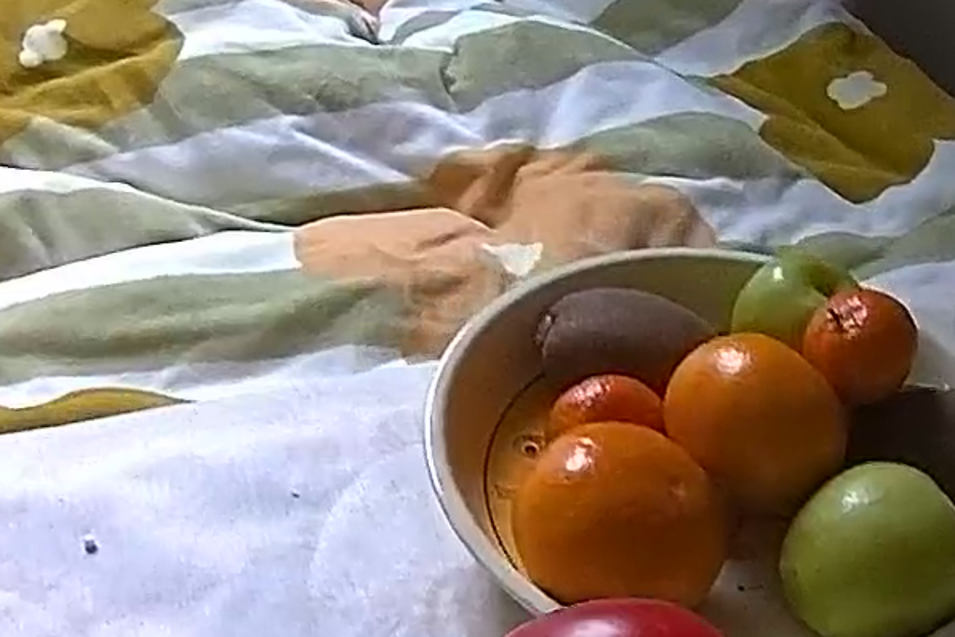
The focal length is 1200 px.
For my depth test, please say which of the bowl and the green apple at <872, 559> is the farther object. Reply in plain English.
I'd go with the bowl.
the green apple at <872, 559> how wide
Answer in centimeters. Roughly is fine. Reply in plain English.
Around 5 centimeters across.
